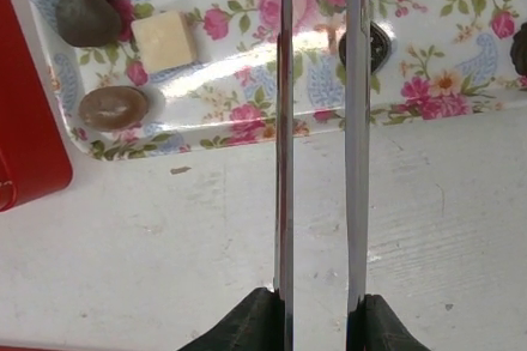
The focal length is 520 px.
The gripper's maximum opening is 6 centimeters. Is the cream square seen at (162,31) too wide to go between the fingers? Answer: No
If the camera stays put, does the tray seen at (447,19) need to go right or left to end up horizontally centred? Answer: Left
If the robot picked up the tray seen at (447,19), would it need to carry it left or right to reach the cream square seen at (162,31)? Answer: Left
